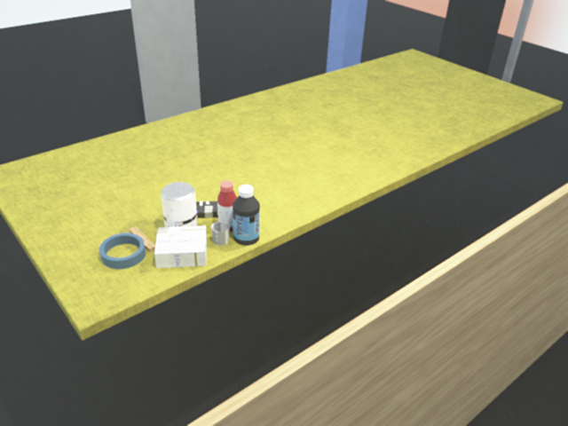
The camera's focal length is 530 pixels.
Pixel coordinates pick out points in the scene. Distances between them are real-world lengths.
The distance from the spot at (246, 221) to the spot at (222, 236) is 6.8 centimetres.
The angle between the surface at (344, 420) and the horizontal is 90 deg.
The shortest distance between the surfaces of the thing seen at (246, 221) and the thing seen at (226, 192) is 0.9 centimetres.
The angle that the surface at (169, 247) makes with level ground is 0 deg.
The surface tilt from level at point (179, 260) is 90 deg.
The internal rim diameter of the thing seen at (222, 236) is 3.7 centimetres.
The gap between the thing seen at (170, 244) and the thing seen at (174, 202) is 0.7 centimetres.
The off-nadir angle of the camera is 55 deg.
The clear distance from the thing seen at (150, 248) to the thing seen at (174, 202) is 4.5 centimetres.
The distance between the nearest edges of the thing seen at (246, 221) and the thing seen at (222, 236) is 0.9 centimetres.
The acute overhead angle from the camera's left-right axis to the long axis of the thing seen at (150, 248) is 50 deg.
